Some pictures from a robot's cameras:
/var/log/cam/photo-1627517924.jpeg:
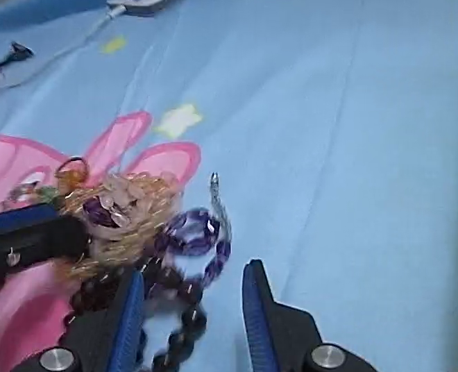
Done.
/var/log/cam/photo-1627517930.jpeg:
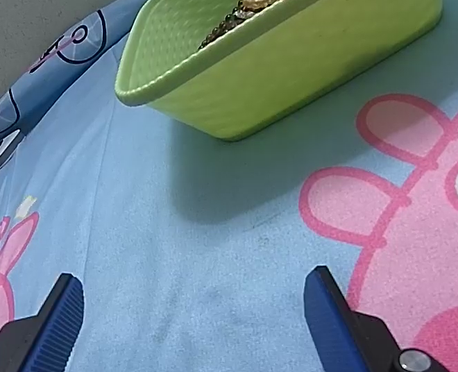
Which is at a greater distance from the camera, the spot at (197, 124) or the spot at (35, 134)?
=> The spot at (35, 134)
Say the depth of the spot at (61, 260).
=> Approximately 22.7 cm
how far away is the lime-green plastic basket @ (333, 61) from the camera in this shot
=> Approximately 16.8 cm
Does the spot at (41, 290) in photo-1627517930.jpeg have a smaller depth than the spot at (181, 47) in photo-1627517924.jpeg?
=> Yep
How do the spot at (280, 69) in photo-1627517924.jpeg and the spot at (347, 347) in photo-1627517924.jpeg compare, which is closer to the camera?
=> The spot at (347, 347) in photo-1627517924.jpeg
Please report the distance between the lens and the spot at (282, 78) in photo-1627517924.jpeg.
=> Approximately 22.6 cm
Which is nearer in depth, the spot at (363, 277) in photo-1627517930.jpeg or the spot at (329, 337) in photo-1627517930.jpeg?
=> The spot at (329, 337) in photo-1627517930.jpeg
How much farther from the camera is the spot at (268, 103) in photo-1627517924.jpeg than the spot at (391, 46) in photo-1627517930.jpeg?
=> 4.8 cm
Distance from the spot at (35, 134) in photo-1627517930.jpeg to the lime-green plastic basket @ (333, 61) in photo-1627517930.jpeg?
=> Approximately 35.9 cm
